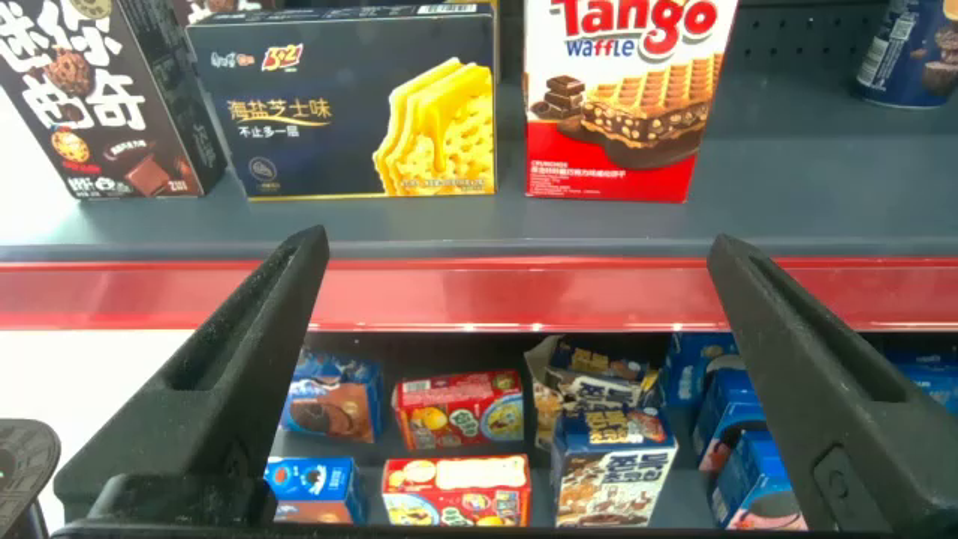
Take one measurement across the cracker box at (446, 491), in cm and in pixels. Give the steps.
Physical size ≈ 15.0 cm
Endpoints: (382, 491), (530, 491)
Apparent size = 530 - 382 = 148 px
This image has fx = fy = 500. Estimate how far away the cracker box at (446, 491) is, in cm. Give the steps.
Distance from the camera = focal length · physical size / apparent size = 500 · 15.0 / 148 = 50.7 cm
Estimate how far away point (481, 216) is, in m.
0.299
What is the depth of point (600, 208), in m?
0.302
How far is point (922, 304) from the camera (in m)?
0.269
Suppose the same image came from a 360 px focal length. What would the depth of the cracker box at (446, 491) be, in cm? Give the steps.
Distance from the camera = focal length · physical size / apparent size = 360 · 15.0 / 148 = 36.5 cm
